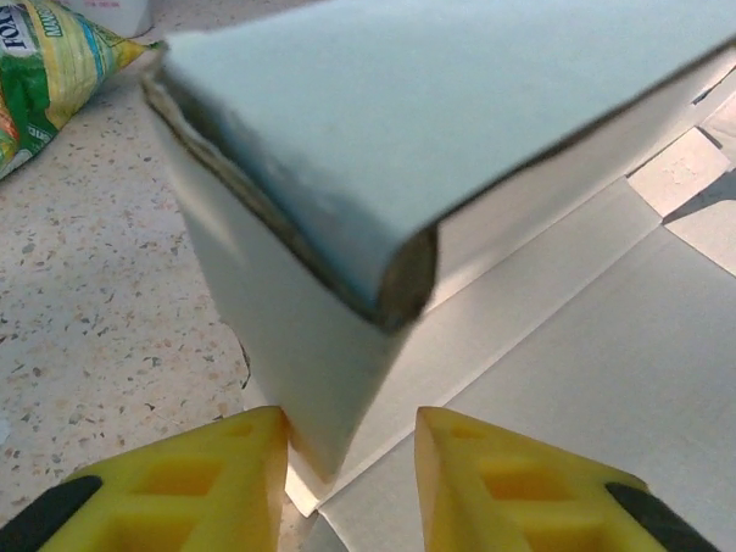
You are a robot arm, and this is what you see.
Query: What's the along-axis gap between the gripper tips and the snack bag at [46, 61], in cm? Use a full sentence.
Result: The snack bag at [46, 61] lies ahead of the gripper tips, along the gripper axis, by 13.4 centimetres.
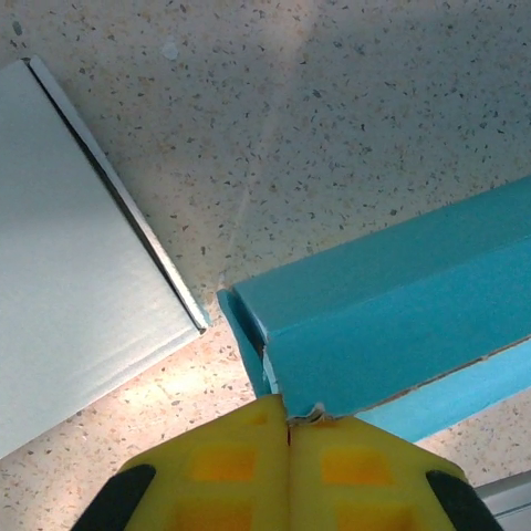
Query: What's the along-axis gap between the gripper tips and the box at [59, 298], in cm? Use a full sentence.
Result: The box at [59, 298] lies ahead of the gripper tips, along the gripper axis, by 8.2 centimetres.
